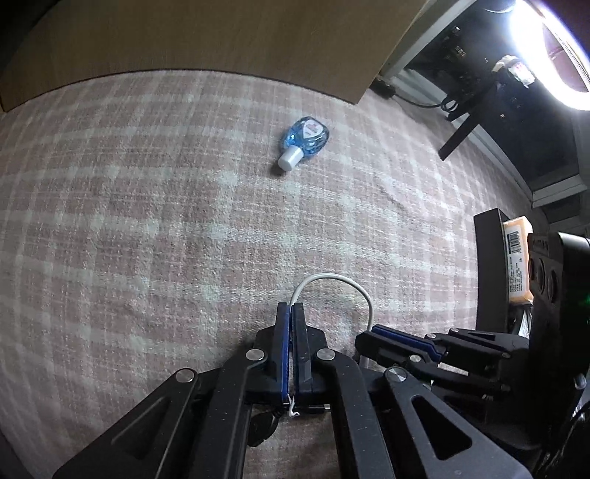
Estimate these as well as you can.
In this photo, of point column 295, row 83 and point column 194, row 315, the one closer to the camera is point column 194, row 315.
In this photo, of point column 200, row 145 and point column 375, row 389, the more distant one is point column 200, row 145.
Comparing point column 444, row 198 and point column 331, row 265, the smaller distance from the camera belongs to point column 331, row 265.
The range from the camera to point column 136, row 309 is eleven centimetres.
